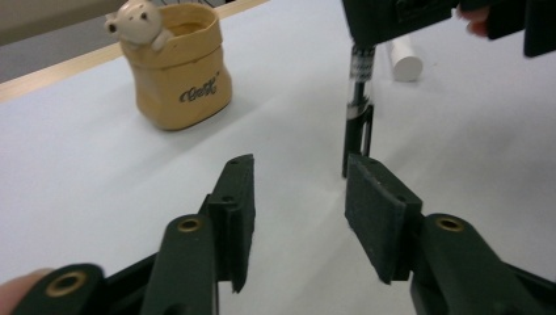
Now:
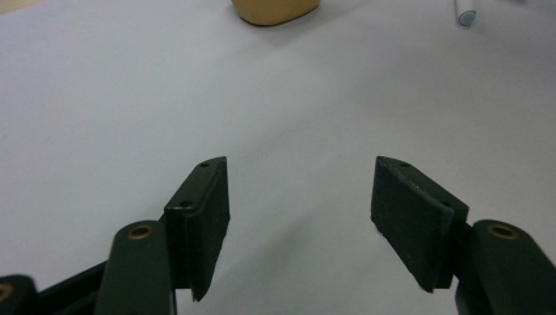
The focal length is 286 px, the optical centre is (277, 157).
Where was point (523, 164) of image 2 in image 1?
hidden
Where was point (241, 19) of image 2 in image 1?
[152, 125]
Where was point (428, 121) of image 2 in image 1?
[325, 224]
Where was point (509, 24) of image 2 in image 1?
[404, 106]
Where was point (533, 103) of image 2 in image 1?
[425, 190]
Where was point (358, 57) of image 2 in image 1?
[262, 156]
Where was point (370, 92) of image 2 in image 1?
[270, 196]
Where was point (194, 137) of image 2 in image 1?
hidden
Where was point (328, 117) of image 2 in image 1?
hidden
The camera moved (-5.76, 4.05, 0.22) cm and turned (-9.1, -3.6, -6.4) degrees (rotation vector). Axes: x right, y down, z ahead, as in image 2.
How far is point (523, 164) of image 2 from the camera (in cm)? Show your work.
In image 1: hidden, so can't triangulate
Depth ≈ 16.2 cm
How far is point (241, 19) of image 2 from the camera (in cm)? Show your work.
In image 1: (152, 125)
Lens distortion: small
Without the rotation = (152, 125) rotated by (9.1, 3.6, 6.4) degrees = (176, 66)
Parallax in x = 176 - 241 = -65 px
Pixels from centre = 176 - 277 = -101 px
Depth = (focal length · move right - pixels from centre · move ahead) / parallax = (286 · (-5.76) - (-101) · 0.22) / (-65) = (-1647.36 - (-22.22)) / (-65) = -1625.14 / (-65) = 25.0 cm
